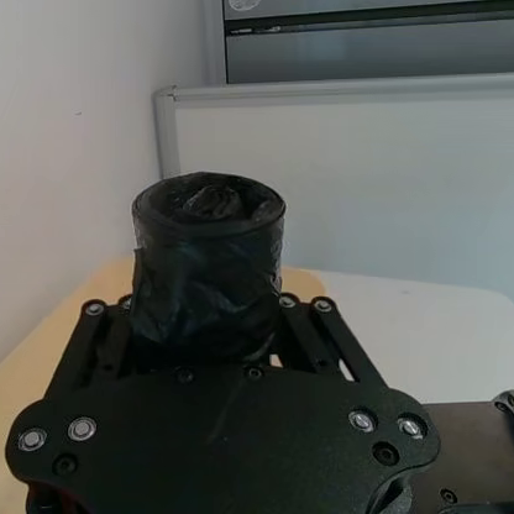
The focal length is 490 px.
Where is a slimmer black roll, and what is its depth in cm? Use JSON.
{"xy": [209, 229], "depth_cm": 12.9}
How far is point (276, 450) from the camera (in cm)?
11.1
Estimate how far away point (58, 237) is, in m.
0.591
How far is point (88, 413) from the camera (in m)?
0.121
